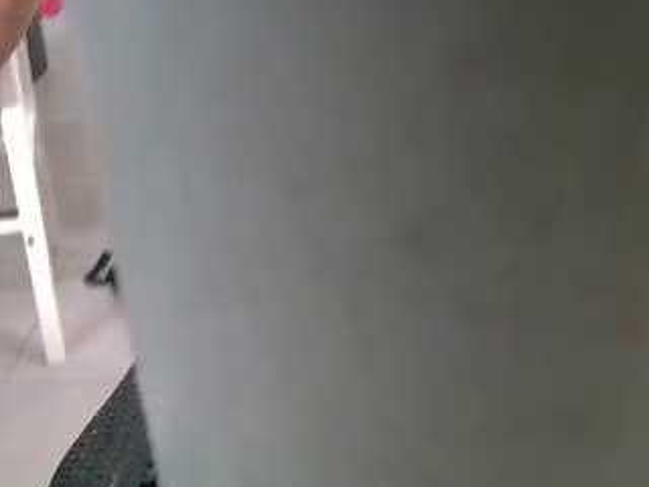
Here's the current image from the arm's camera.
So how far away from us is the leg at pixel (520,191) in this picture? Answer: Approx. 2.0 inches.
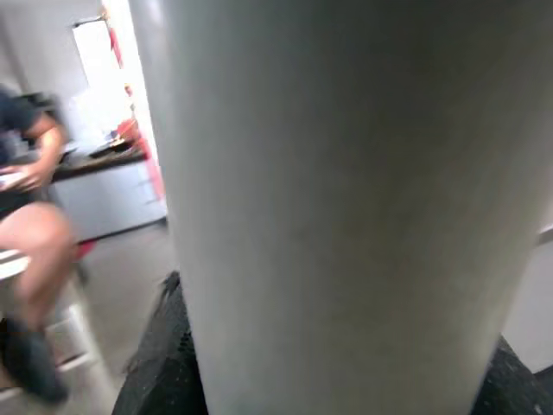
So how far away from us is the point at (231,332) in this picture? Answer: Approx. 2.5 inches.
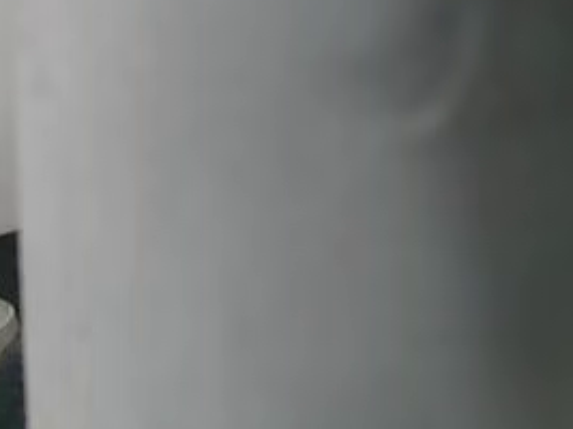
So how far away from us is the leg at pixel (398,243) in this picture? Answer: Approx. 2.5 inches.
